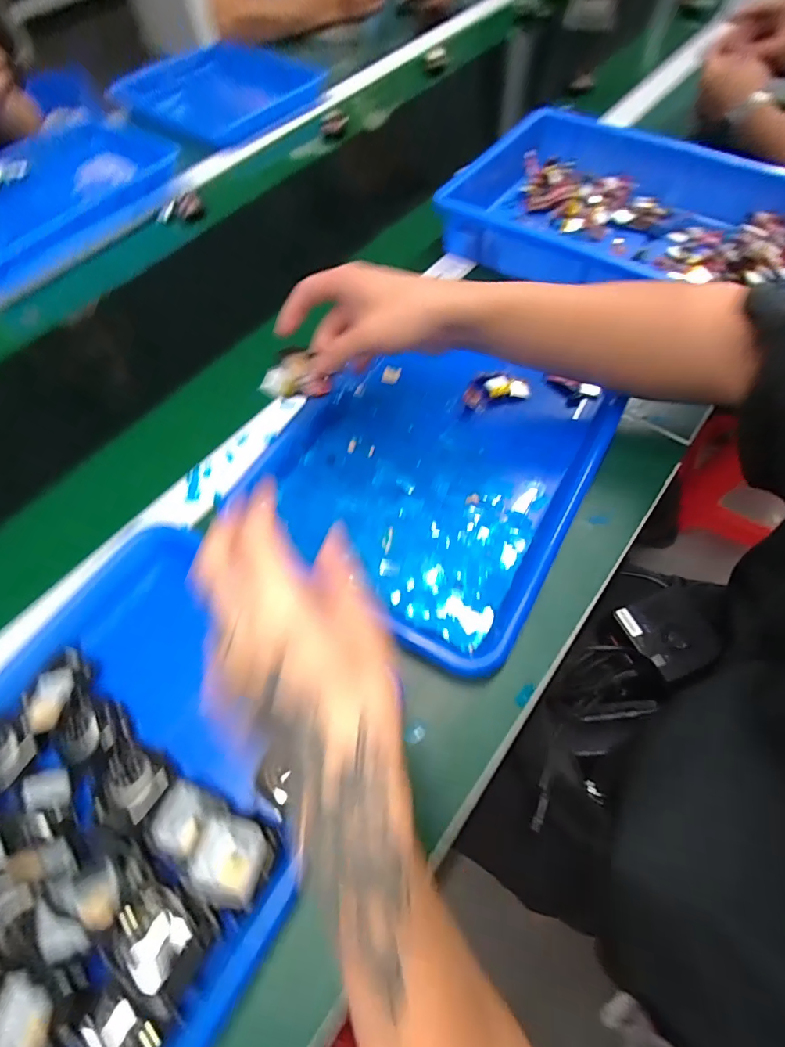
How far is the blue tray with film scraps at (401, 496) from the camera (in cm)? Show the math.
Opposite edges: (595, 389), (453, 676)
Actual size ≈ 27.7 cm
Size in the image = sqrt((595 - 453)^2 + (676 - 389)^2) = 320 px
Focal length ≈ 450 px
Depth = focal length * actual size / size in the image = 450 * 27.7 / 320 = 39.0 cm
